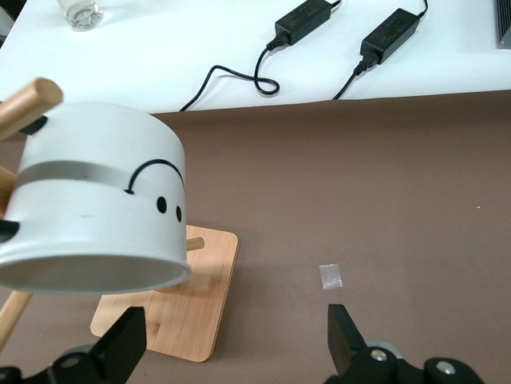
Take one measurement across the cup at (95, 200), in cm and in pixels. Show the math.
Real span ~ 11.5 cm
Opposite edges: (95, 102), (95, 294)
Span in the image = 294 - 102 = 192 px
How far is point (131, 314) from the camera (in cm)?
13.8
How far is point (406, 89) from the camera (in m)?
0.505
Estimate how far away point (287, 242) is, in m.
0.410
